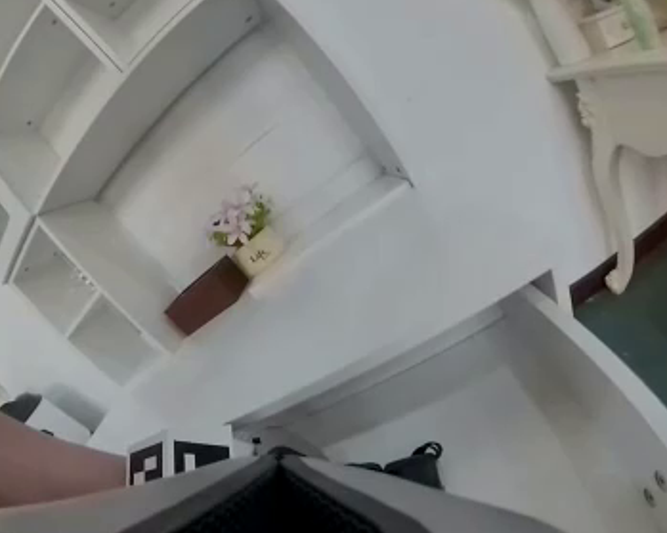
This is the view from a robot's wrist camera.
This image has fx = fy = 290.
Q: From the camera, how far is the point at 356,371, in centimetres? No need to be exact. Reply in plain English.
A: From the lens, the point at 356,371 is about 25 cm away.
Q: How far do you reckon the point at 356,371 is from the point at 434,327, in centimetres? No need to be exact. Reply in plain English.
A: A string stretched from the point at 356,371 to the point at 434,327 would measure 8 cm.
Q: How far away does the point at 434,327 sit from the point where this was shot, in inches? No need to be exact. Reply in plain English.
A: The distance from the camera to the point at 434,327 is 9 in.
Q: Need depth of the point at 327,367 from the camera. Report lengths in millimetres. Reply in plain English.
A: In this image, the depth of the point at 327,367 is roughly 266 mm.
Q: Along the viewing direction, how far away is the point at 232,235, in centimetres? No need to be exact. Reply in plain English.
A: The camera sees the point at 232,235 at a depth of 60 cm.
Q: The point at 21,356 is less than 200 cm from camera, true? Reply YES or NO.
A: YES
